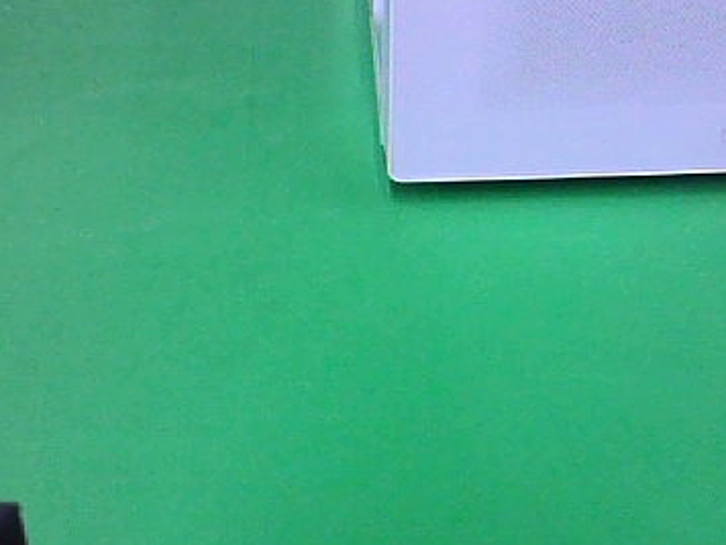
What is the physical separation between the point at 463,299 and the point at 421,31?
0.389 feet

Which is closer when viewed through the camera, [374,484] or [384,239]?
[374,484]

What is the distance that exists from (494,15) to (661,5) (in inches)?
2.75

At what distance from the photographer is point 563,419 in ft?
1.34

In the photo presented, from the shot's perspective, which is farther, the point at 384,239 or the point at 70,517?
the point at 384,239

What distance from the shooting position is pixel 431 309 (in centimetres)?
45.1

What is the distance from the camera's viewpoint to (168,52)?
58.7 cm

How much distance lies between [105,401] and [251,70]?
0.23 m

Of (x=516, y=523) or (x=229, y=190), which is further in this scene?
(x=229, y=190)

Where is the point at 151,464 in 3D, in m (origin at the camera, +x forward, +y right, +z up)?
(0.402, -0.084, -0.077)

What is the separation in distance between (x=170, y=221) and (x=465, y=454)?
0.19 m

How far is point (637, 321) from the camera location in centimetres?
44.2

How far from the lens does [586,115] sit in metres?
0.46

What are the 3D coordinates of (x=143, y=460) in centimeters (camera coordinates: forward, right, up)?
(40.4, -8.8, -7.5)

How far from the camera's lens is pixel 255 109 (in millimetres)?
549

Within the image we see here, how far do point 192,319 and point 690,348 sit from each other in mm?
219

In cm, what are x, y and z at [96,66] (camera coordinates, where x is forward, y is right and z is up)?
(57.9, -15.0, 11.6)

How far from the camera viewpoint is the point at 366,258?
0.47m

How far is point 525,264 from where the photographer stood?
468mm

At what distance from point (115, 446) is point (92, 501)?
0.03m

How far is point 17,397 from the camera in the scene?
0.43m
